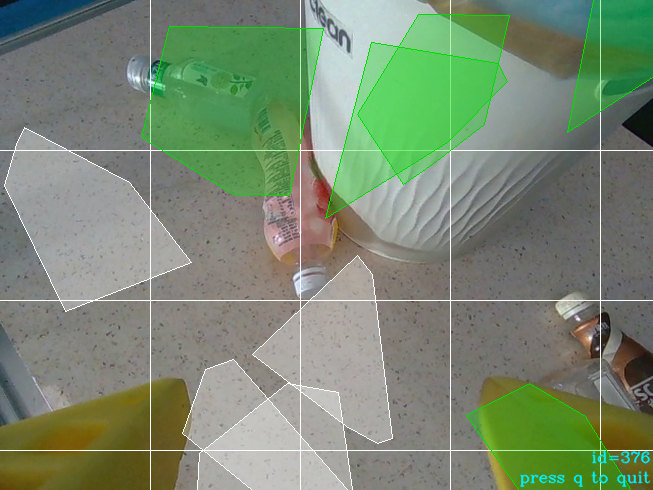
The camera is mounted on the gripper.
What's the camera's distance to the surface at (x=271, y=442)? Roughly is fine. 337 mm
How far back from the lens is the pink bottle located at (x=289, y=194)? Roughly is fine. 365 mm
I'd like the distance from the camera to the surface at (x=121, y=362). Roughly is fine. 355 mm
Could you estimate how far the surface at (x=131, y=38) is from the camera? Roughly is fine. 526 mm
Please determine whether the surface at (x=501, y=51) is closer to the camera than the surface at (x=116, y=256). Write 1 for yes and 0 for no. 1
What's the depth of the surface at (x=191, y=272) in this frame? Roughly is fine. 395 mm
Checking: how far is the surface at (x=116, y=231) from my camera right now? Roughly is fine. 408 mm
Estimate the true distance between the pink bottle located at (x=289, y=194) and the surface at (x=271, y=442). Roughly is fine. 216 mm
